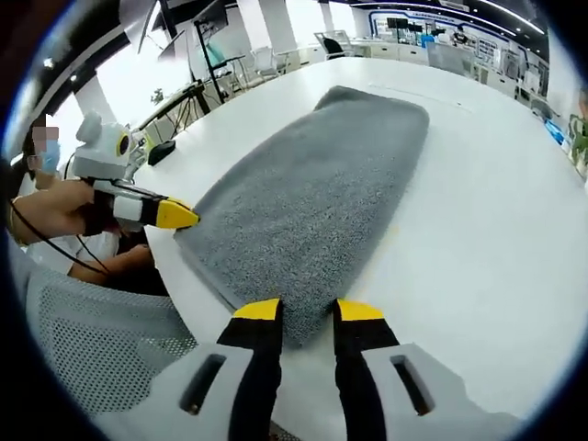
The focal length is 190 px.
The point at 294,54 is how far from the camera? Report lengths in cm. About 315.8 centimetres.
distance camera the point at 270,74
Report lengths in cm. About 272.9 centimetres.
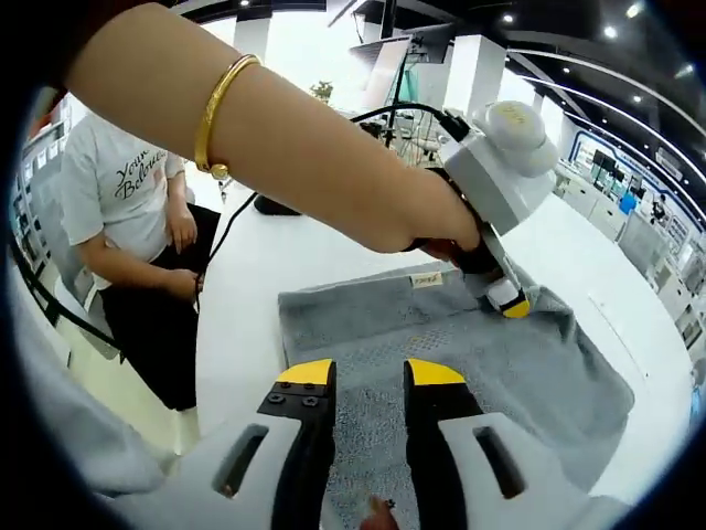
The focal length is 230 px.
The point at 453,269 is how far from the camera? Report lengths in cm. About 28.7 centimetres.
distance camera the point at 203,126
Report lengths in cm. About 7.5 centimetres.
